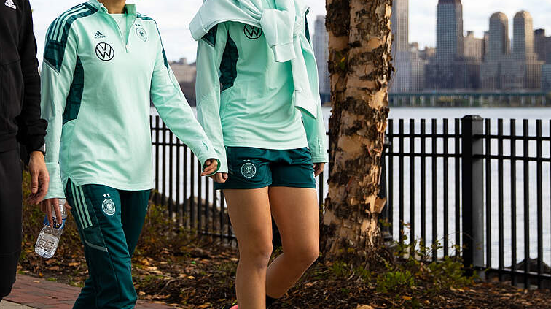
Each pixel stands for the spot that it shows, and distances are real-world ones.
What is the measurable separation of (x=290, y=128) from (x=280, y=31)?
1.39 ft

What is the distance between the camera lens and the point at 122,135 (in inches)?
150

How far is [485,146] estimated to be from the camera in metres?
8.71

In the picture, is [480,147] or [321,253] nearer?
[321,253]

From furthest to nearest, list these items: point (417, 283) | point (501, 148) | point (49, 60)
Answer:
point (501, 148)
point (417, 283)
point (49, 60)

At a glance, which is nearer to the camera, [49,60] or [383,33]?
[49,60]

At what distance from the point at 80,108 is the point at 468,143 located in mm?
5572

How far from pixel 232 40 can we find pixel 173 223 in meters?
6.84

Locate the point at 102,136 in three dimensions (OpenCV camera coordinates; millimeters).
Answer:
(-659, -68, 3780)

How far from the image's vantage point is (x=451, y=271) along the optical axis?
23.3 ft

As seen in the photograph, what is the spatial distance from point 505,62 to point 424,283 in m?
45.3

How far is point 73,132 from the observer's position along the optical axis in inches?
148

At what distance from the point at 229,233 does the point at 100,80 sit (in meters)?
7.21

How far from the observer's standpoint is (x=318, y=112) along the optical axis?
14.1ft

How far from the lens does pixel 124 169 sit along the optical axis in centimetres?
381

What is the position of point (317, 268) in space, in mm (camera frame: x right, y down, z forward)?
(293, 792, 6780)

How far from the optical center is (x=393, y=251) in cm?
740

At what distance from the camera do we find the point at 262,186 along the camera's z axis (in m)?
4.14

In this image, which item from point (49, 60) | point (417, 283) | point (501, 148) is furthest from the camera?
point (501, 148)

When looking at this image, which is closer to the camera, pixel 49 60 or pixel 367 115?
pixel 49 60

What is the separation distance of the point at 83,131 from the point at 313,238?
117 centimetres

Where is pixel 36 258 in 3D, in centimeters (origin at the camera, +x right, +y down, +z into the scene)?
(-208, 90, 872)

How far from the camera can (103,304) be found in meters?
3.72
